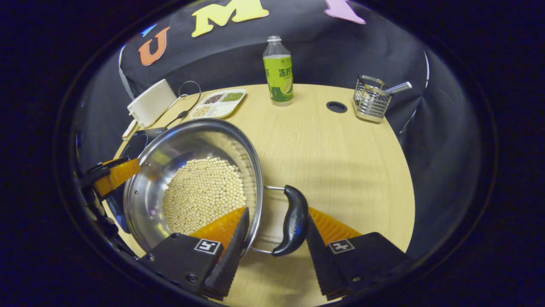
The spot at pixel (257, 69) sits 0.458 m from the camera.
Of the two, the spot at pixel (174, 223) and the spot at pixel (308, 113), the one nearest the camera is the spot at pixel (174, 223).
Of the spot at pixel (316, 208) and the spot at pixel (179, 139), the shallower in depth is the spot at pixel (316, 208).
Given the spot at pixel (275, 59) and the spot at pixel (168, 206), the farther one from the lens is the spot at pixel (275, 59).
